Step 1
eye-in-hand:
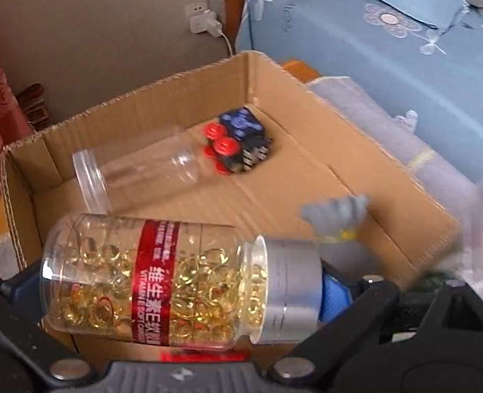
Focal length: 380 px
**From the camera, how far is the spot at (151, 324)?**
108 mm

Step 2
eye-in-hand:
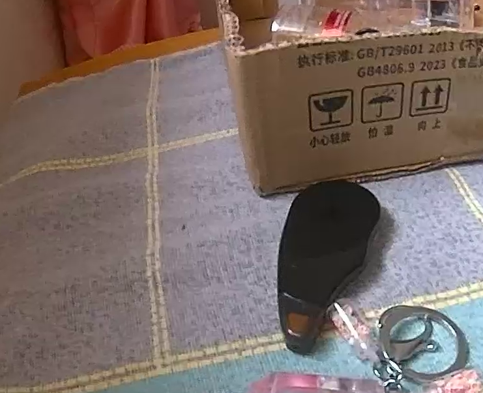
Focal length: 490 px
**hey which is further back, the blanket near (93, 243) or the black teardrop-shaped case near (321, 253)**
the blanket

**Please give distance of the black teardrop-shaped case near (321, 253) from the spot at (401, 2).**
239 mm

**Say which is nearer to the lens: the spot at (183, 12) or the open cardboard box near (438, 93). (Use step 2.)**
the open cardboard box near (438, 93)

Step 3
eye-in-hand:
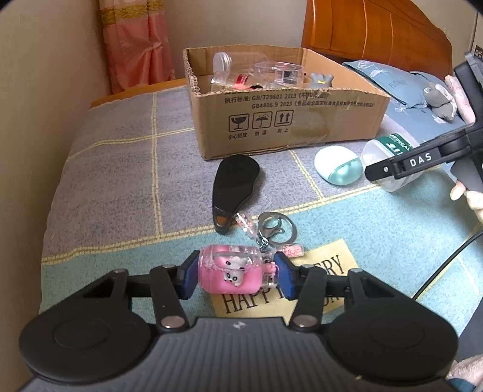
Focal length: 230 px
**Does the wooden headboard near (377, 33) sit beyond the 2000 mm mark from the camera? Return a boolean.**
false

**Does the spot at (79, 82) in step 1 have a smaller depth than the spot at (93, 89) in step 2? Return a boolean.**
false

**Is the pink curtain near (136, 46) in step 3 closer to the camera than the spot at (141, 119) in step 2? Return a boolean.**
false

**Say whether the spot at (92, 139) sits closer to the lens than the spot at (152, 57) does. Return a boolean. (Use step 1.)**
true

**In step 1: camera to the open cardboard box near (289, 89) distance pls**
324 mm

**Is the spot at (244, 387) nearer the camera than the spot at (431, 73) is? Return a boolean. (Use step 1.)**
true

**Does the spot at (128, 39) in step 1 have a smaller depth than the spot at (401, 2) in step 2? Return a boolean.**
false

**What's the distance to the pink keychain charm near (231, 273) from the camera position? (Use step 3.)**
127 mm

